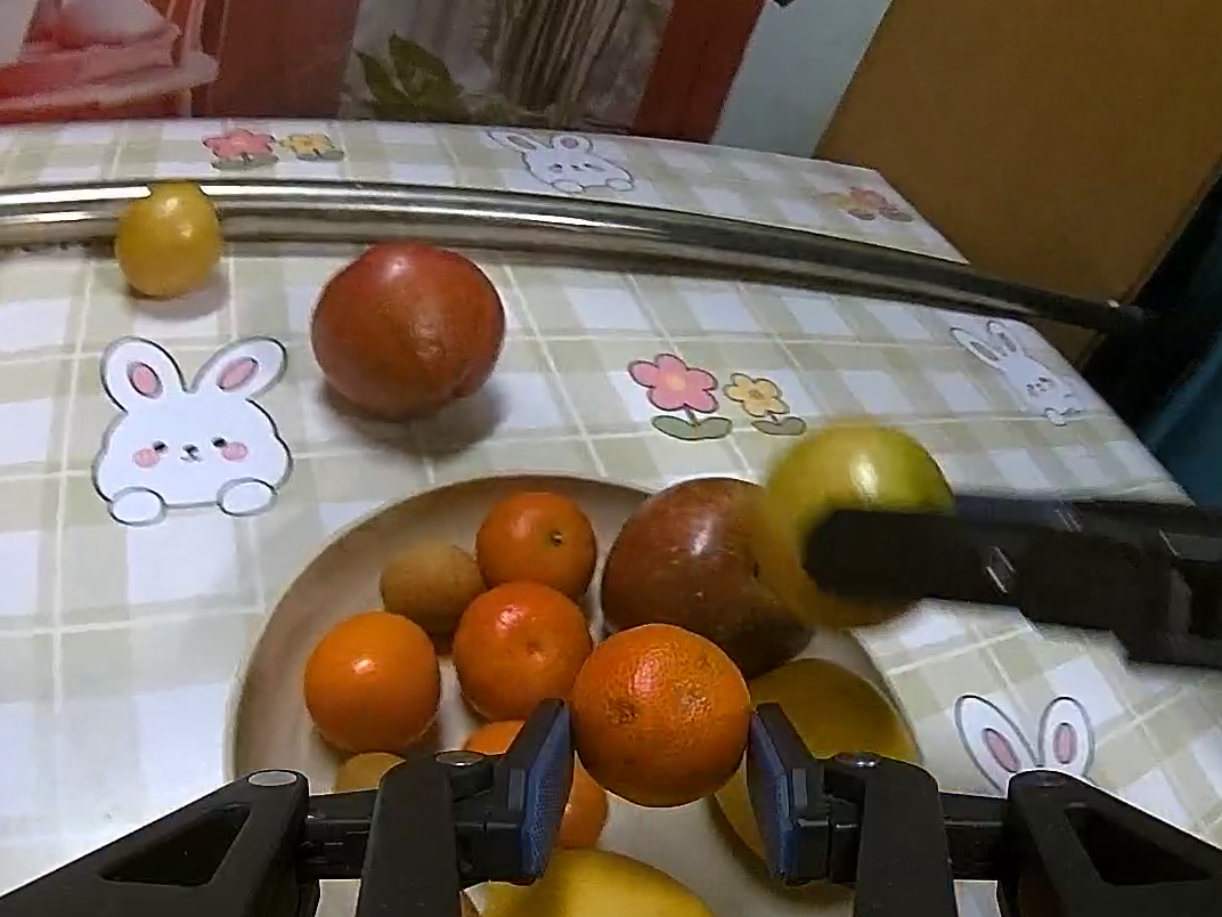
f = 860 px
- more distant: the long curved metal rod or the large red-brown apple seen at (408,331): long curved metal rod
- the large red-brown apple seen at (408,331) width estimate (centimetres): 6.8
- point-to-point distance the large red-brown apple seen at (408,331)–the long curved metal rod seen at (262,212) (centimetres): 12.8
